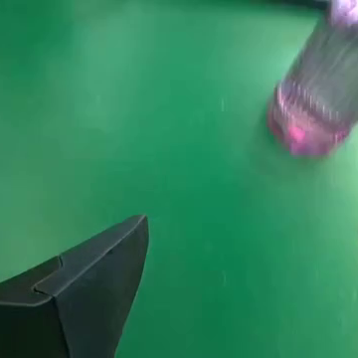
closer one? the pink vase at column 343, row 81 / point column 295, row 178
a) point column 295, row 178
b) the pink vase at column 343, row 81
b
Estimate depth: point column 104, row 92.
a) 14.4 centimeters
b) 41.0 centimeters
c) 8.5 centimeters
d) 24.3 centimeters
d
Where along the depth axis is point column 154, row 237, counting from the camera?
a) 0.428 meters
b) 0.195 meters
b
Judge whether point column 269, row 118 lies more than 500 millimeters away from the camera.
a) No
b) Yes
a
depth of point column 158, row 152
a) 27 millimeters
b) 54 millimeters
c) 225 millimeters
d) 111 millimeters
c
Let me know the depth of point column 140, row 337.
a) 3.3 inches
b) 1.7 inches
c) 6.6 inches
c
